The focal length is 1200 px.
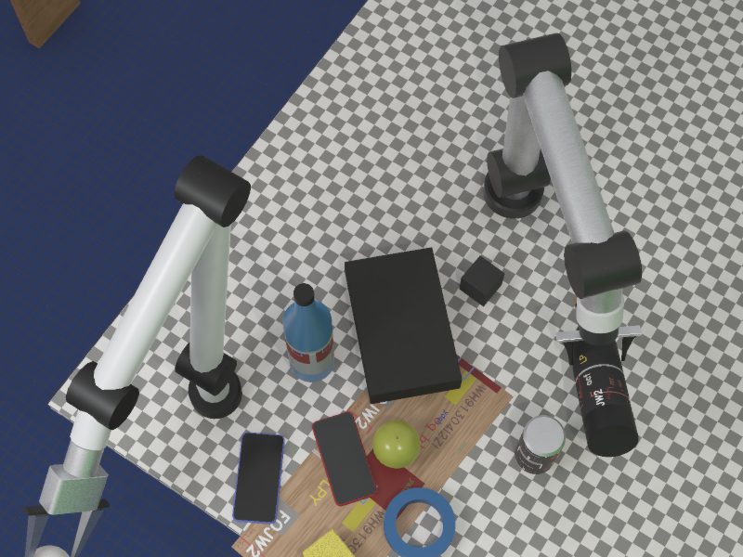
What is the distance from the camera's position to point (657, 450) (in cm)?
196.5

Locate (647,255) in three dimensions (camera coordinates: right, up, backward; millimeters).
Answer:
(484, 40, -2103)

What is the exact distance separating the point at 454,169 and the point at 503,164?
0.16m

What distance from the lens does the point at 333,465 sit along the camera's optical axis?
194.4 centimetres

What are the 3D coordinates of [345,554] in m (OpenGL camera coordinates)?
(-0.040, -0.427, -1.858)

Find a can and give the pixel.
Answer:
(540, 445)

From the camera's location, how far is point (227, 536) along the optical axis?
2.79m

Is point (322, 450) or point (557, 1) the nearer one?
point (322, 450)

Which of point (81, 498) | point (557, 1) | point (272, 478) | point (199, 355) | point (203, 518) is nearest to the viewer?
point (81, 498)

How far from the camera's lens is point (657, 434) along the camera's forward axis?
197.6 centimetres

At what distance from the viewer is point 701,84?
2241mm

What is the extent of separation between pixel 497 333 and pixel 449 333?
3.97 inches

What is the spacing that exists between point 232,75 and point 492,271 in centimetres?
147.7

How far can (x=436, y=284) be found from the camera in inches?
79.74

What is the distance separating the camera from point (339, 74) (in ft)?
7.36

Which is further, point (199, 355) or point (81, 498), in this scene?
point (199, 355)

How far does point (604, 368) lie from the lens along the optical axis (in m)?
1.84

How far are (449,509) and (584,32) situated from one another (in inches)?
37.75
